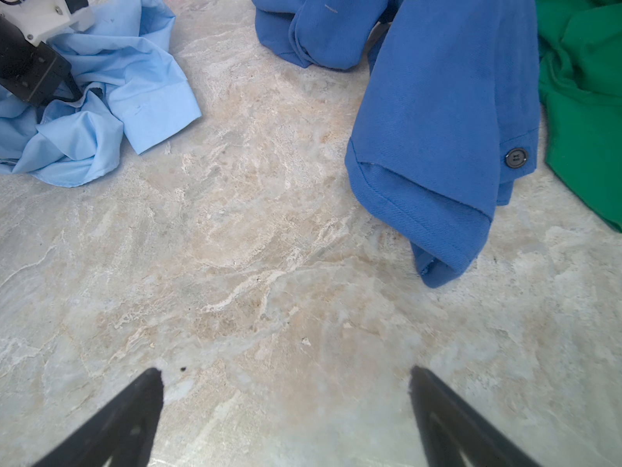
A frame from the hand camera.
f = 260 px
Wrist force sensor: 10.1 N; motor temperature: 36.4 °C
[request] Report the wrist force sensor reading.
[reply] 10.1 N
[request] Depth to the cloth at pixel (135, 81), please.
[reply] About 34.8 centimeters
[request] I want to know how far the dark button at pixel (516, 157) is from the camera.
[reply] About 29.4 centimeters
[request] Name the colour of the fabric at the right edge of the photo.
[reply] Green
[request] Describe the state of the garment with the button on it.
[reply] It is lying crumpled and partly folded over on the surface.
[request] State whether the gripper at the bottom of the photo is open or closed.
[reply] Open
